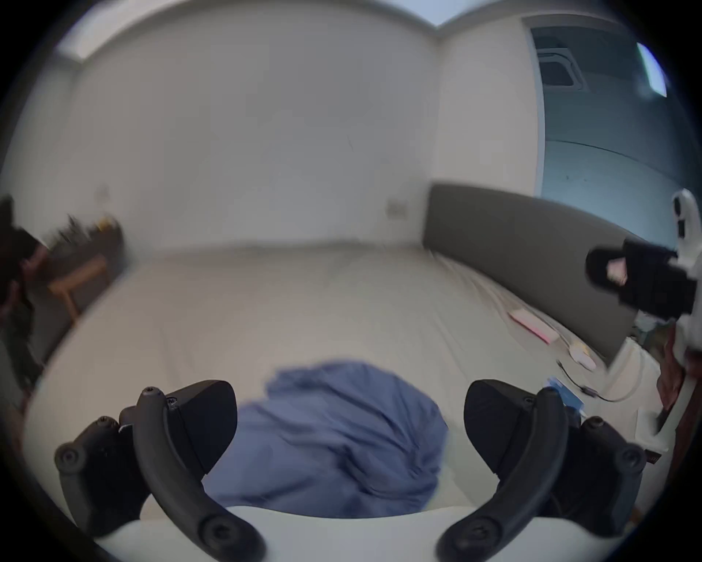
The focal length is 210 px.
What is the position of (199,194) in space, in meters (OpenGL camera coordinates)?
(-0.910, 0.523, -0.953)

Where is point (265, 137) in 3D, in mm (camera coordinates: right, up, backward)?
(-497, 837, -944)

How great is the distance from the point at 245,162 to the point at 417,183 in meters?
1.17

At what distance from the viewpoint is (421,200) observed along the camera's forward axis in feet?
4.72

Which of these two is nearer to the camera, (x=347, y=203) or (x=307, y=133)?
(x=307, y=133)

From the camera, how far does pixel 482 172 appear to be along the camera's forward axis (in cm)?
98.2

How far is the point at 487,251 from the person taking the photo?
987mm

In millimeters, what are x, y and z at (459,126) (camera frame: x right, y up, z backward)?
(752, 1082, -1044)

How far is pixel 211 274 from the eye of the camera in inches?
29.87

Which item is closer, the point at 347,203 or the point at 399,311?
the point at 399,311

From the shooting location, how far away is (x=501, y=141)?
0.80 meters

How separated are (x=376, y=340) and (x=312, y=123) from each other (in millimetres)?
1227

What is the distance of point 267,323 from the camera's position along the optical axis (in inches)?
21.24

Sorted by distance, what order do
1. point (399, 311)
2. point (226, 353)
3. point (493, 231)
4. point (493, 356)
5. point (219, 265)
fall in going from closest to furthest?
point (226, 353) → point (493, 356) → point (399, 311) → point (219, 265) → point (493, 231)

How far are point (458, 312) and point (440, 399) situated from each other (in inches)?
16.34

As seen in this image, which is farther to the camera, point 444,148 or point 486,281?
point 444,148

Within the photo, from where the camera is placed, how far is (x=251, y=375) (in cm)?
37.7

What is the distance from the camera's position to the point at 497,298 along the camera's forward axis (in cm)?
82.5

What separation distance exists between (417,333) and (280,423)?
435 mm

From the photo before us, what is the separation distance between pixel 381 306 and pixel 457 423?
1.446 ft

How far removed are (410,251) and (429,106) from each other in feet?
3.77

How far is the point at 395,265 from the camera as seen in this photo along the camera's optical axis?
1067 mm

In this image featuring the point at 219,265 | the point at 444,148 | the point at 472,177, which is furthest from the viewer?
the point at 444,148
